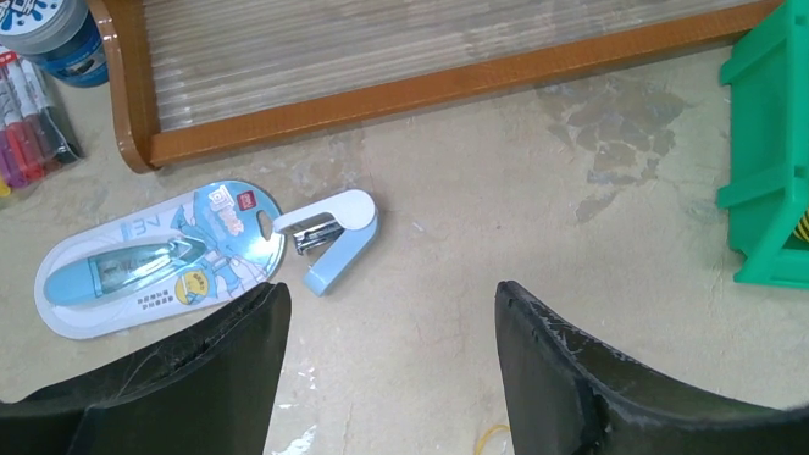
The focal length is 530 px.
1. Going to the blue stapler and then back again, does the gripper move leftward first, in the camera's view?
yes
2. Assuming grippers parked at each side edge of the image and the closer one picks things up, will the left gripper pick up the paint pot located at 42,23?
yes
